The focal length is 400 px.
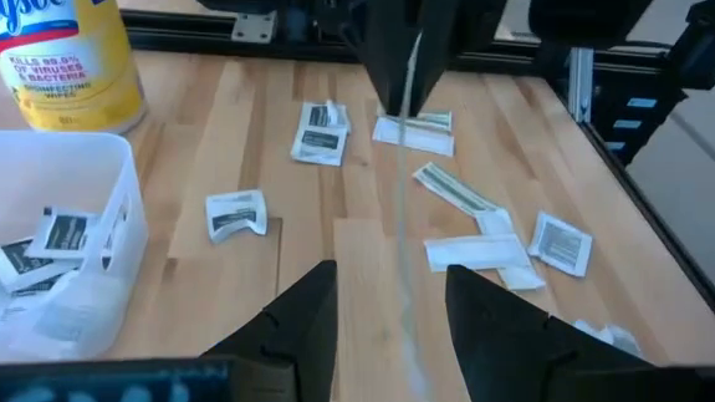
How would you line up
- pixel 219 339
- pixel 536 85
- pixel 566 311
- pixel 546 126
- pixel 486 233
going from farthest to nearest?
1. pixel 536 85
2. pixel 546 126
3. pixel 486 233
4. pixel 566 311
5. pixel 219 339

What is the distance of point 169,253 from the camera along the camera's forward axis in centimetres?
31.5

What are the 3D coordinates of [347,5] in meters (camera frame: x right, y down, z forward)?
(-0.004, -0.075, 0.157)

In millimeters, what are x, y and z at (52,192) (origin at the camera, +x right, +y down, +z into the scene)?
(-253, -7, 333)

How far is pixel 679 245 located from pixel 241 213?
0.412 meters

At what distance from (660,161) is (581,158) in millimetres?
2013

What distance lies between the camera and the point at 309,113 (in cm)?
45.7

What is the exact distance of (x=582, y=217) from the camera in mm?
394

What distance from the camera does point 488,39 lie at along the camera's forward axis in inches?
6.51

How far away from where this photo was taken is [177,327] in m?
0.274

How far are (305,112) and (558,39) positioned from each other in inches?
12.70

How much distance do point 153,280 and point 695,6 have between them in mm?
784

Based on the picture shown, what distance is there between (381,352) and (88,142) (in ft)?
0.830

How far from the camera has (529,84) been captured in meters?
0.571

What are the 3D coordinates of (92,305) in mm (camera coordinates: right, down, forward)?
(-168, 66, 253)

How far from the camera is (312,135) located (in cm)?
42.9

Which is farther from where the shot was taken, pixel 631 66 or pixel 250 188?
pixel 631 66

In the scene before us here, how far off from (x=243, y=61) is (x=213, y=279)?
0.329 metres

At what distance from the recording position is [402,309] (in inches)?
11.91

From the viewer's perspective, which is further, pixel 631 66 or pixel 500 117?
pixel 631 66

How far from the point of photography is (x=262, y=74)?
51.0 centimetres

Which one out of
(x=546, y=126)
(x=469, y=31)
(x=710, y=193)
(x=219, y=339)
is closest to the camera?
(x=469, y=31)

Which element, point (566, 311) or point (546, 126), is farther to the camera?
point (546, 126)
